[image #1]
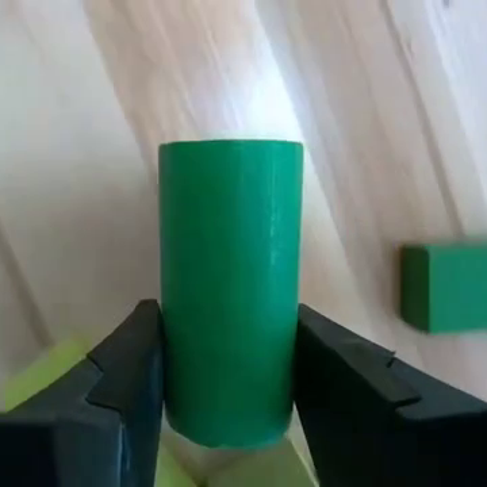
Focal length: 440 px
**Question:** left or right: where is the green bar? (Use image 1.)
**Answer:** right

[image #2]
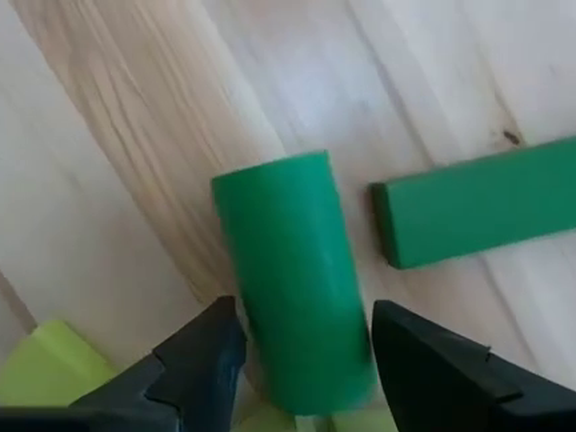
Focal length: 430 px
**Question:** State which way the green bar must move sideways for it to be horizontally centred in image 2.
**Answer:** left

